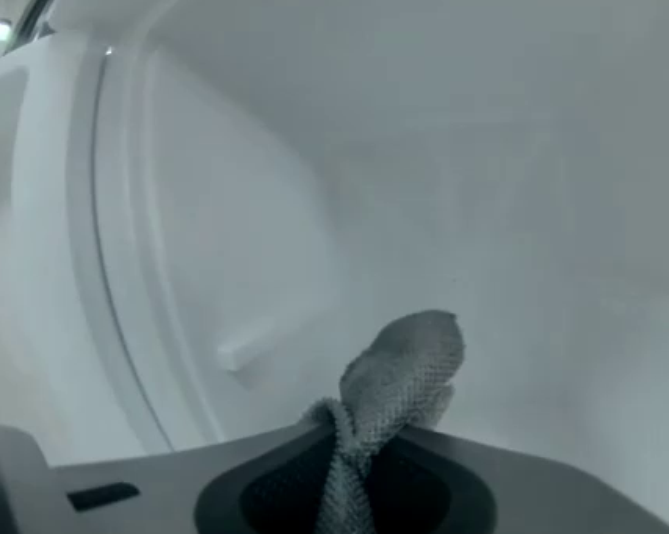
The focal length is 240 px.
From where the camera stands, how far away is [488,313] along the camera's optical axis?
0.162 m

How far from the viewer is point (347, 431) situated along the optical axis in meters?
0.076

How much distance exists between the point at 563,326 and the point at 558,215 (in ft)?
0.299

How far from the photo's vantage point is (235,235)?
0.577 feet

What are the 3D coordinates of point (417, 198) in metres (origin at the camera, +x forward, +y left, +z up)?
(0.175, -0.063, 0.054)

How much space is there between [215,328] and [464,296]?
194mm

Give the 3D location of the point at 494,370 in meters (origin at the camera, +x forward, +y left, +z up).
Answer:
(0.160, -0.134, -0.083)

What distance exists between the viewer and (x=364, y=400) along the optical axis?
85mm

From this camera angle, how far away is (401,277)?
0.182 m

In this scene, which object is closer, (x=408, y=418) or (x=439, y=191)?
(x=408, y=418)

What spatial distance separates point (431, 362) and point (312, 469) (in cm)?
6.2

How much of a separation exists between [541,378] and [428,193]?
18.5 cm

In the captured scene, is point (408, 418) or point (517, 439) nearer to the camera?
point (408, 418)

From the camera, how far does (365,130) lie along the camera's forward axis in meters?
0.175

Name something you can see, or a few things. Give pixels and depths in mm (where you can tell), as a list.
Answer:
- white inner wall (520, 173): 149 mm
- grey mesh cloth (389, 375)

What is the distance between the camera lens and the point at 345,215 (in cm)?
19.1

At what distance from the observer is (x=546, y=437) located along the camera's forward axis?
0.141 m
